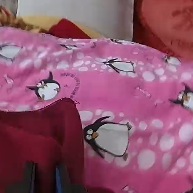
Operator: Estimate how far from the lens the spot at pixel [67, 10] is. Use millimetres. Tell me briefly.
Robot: Approximately 555 mm.
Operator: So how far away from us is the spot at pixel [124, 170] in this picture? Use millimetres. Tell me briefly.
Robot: I'd estimate 178 mm.
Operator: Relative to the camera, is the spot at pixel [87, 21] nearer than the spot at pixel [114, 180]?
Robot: Nope.
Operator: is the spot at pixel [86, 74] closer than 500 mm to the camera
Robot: Yep.
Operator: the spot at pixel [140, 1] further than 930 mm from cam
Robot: Nope.
